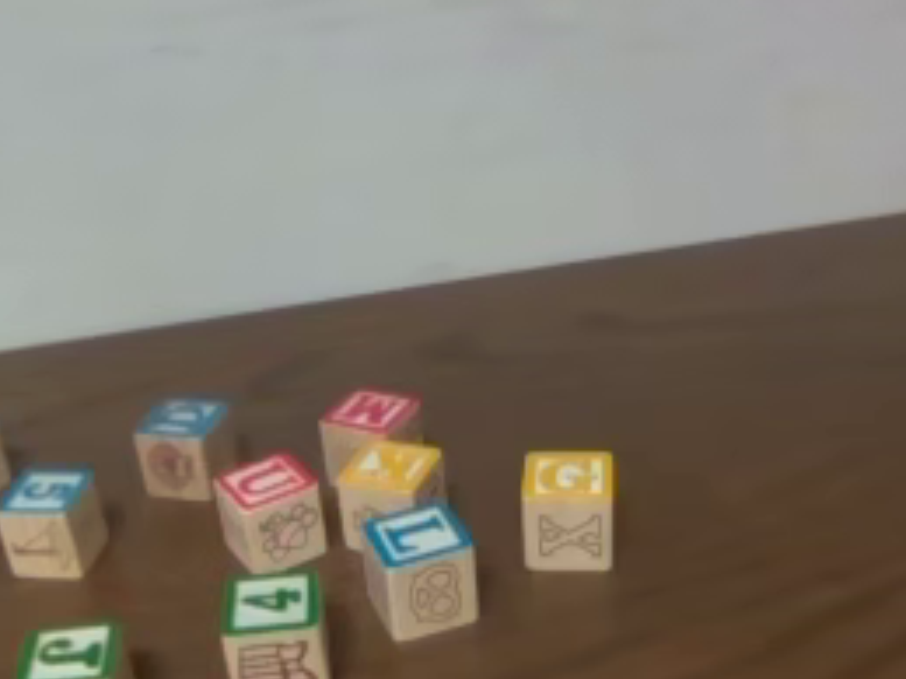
1. Were the yellow-faced cube at (571,481) swapped with the block at (75,673), would the yellow-faced cube at (571,481) move toward the left side of the frame?
a) no b) yes
b)
2. Suppose a pointer is wrongly resting on the block at (75,673) instead of the yellow-faced cube at (571,481). To fix it, should it slide left or right in the picture?
a) left b) right
b)
3. When a scanner sweeps this picture from top to bottom, does it reach the block at (75,673) later than the yellow-faced cube at (571,481)?
a) yes b) no
a)
